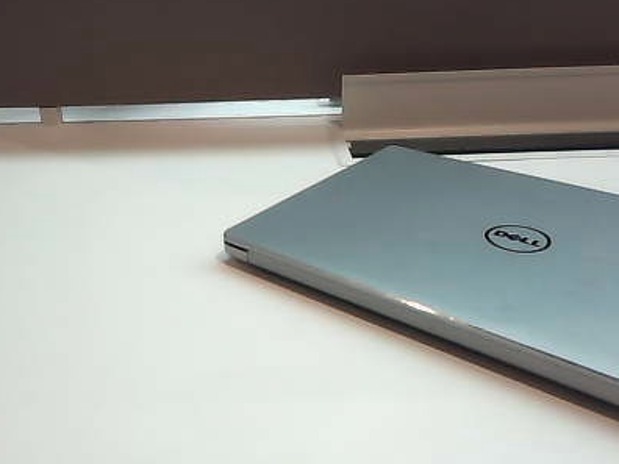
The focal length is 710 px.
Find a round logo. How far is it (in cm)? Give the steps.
Position in the image: (516, 238)
Edge pixels: (486, 239), (551, 239)
Size in the image = 551 − 486 = 65 px
Actual size ≈ 4.1 cm
Distance = focal length × actual size / size in the image = 710 × 4.1 / 65 = 44.8 cm
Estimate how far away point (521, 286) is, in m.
0.41
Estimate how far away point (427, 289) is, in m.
0.41
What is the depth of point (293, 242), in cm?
47.4
